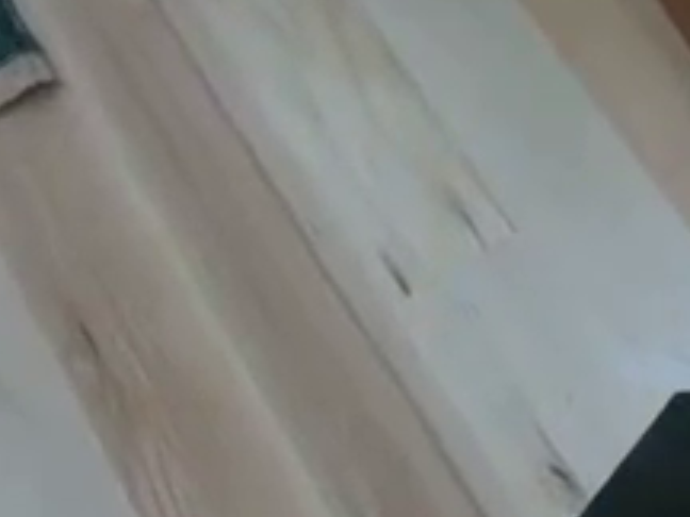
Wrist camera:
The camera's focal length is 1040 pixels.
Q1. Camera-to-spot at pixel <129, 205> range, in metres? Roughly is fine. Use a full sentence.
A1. The distance between the lens and the spot at pixel <129, 205> is 0.34 meters.

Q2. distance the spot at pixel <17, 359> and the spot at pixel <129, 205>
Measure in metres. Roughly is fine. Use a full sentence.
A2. As the crow flies, the spot at pixel <17, 359> to the spot at pixel <129, 205> is 0.05 meters.

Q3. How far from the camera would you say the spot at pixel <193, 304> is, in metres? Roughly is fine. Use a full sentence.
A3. The camera is separated from the spot at pixel <193, 304> by 0.32 meters.

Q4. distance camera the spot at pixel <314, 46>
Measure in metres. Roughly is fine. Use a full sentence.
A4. The z-distance from the camera to the spot at pixel <314, 46> is 0.35 meters.

